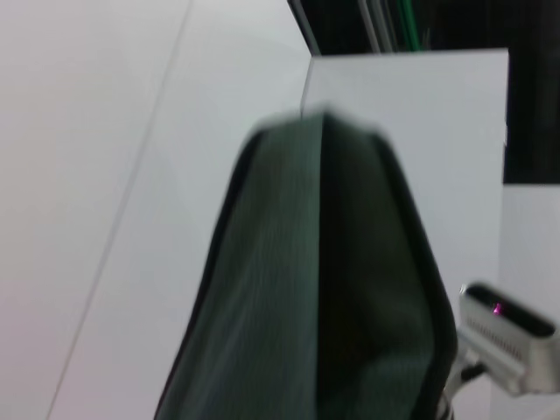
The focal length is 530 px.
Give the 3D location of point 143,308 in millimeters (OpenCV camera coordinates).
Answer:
(-156, 115, 641)

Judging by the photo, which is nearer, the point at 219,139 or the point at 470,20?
the point at 219,139

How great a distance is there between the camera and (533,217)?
1396 millimetres

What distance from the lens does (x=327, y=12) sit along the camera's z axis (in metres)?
2.40

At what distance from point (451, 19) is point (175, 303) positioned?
2.36 metres

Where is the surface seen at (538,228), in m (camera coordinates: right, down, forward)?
(0.676, 0.042, 1.377)

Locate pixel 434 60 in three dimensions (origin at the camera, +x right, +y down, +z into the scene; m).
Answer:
(0.306, -0.290, 1.027)

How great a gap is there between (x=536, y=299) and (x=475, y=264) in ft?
1.90

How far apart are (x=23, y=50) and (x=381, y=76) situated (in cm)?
71.2

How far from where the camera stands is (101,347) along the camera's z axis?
582mm

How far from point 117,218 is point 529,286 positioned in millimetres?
1084

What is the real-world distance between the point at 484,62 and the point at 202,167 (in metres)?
0.59

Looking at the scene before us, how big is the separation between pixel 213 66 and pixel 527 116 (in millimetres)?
2039

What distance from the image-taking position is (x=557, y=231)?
1.36 meters

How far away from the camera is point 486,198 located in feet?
2.87

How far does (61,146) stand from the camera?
20.93 inches

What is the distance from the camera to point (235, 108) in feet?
2.71

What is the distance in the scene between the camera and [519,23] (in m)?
2.47

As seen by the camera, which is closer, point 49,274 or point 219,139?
point 49,274

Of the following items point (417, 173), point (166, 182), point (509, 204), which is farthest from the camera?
point (509, 204)

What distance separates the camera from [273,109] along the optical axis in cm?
93.7

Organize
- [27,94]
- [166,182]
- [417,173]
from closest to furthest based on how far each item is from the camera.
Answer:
1. [27,94]
2. [166,182]
3. [417,173]

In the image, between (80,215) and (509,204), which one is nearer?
(80,215)
